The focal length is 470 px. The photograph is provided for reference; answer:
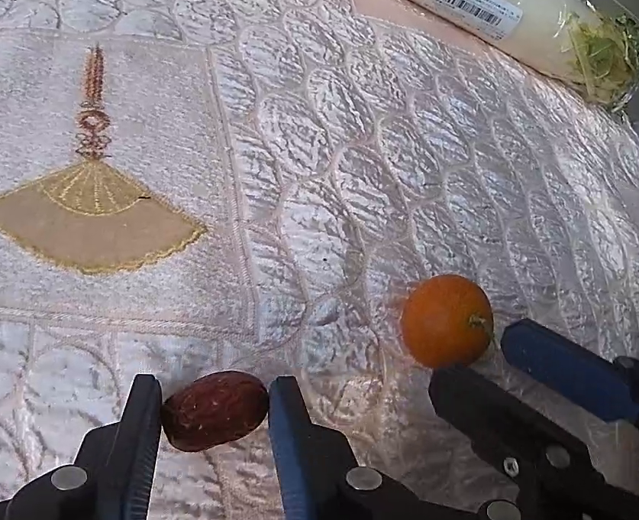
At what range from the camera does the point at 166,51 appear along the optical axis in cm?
18.6

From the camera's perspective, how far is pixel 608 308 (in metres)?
0.231

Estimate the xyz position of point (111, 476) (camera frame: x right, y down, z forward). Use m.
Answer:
(-0.036, 0.040, 0.073)

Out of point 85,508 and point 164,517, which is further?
point 164,517

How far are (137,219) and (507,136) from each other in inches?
8.21

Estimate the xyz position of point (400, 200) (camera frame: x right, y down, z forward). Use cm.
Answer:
(3.5, -2.5, 19.7)

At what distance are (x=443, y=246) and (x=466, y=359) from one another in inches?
2.22

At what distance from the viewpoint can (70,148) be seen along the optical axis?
0.149 metres

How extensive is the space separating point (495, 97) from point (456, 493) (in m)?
0.220

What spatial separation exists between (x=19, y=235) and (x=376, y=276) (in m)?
0.126

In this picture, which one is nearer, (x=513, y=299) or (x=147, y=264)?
(x=147, y=264)

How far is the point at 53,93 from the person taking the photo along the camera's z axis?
0.155 meters

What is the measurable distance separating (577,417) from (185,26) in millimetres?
258

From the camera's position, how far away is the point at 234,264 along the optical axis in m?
0.155

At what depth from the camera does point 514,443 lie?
0.111 metres

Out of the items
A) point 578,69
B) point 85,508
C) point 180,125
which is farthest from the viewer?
point 578,69

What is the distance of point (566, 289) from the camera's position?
219 mm

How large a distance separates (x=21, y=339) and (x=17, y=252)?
29 millimetres

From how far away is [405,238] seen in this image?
18.9 centimetres

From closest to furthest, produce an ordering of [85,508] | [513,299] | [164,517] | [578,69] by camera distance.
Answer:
[85,508]
[164,517]
[513,299]
[578,69]

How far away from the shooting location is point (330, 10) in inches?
9.48

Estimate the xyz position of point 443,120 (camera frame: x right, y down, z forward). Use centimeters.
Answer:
(6.7, -7.1, 23.3)

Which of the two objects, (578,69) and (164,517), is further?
(578,69)
